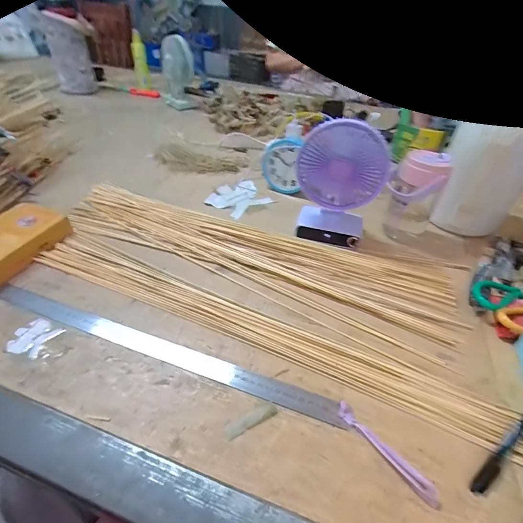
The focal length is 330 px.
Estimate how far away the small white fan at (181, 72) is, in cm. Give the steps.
Opposite edges: (173, 34), (182, 110)
Physical span ≈ 28.6 cm
Apparent span = √((182 - 173)² + (110 - 34)²) = 77 px
Distance = focal length × physical span / apparent span = 330 × 28.6 / 77 = 122.6 cm
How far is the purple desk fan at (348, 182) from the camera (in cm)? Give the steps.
Opposite edges: (343, 117), (343, 246)
Physical span ≈ 23.0 cm
Apparent span = 246 - 117 = 129 px
Distance = focal length × physical span / apparent span = 330 × 23.0 / 129 = 58.8 cm
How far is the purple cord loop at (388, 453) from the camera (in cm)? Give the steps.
Opposite edges: (339, 403), (439, 503)
Physical span ≈ 15.1 cm
Apparent span = √((439 - 339)² + (503 - 403)²) = 141 px
Distance = focal length × physical span / apparent span = 330 × 15.1 / 141 = 35.3 cm
